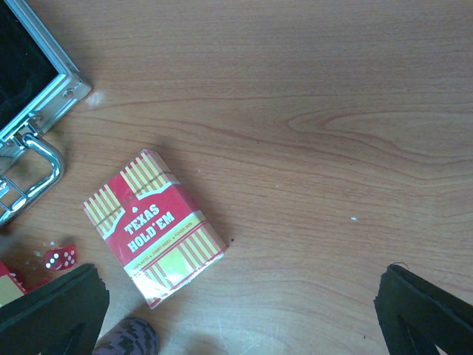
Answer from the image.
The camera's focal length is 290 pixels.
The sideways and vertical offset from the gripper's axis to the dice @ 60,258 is 5 inches left and 3 inches down.
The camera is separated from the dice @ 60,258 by 8 inches.
